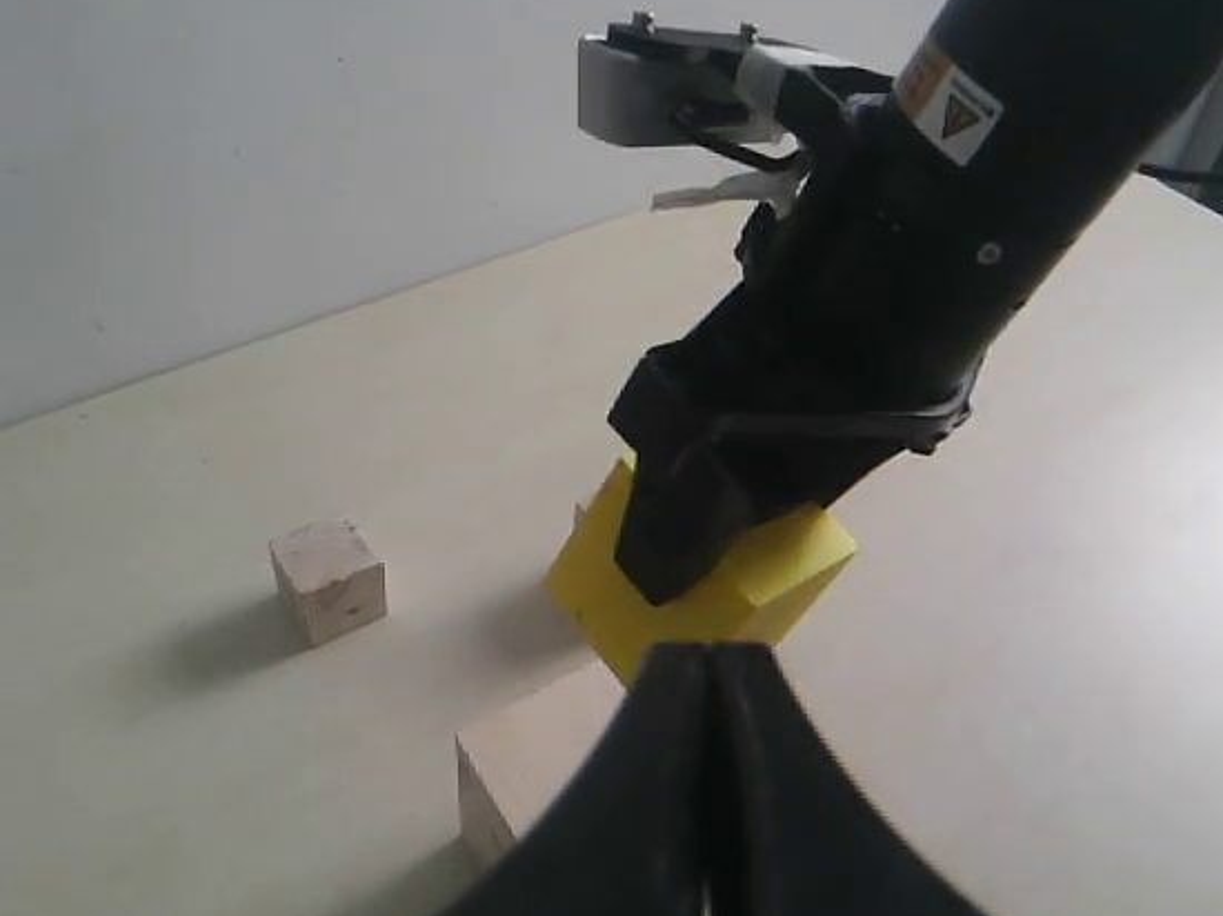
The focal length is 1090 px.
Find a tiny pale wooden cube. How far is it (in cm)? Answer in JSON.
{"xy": [327, 570], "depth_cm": 50.8}
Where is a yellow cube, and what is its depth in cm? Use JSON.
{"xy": [783, 565], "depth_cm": 32.8}
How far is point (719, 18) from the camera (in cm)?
77.9
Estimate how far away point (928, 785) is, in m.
0.509
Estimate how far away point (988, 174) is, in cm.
25.5
